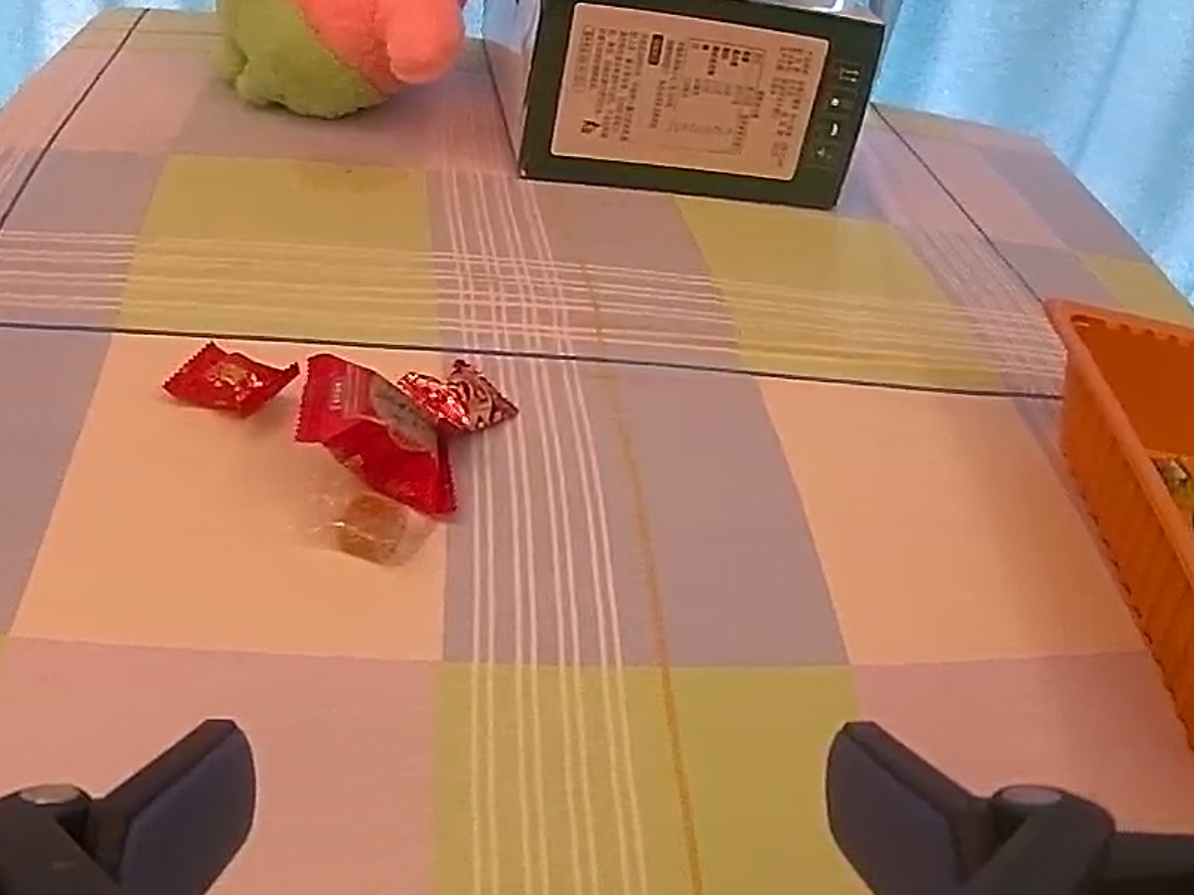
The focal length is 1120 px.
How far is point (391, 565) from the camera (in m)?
0.397
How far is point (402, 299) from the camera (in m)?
0.521
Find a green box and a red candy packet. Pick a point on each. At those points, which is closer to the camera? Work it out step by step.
Green box: pixel (724, 83), depth ≈ 61.2 cm
Red candy packet: pixel (353, 412), depth ≈ 39.6 cm
Comparison: 39.6 < 61.2
Closer: red candy packet
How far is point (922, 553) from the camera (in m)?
0.446
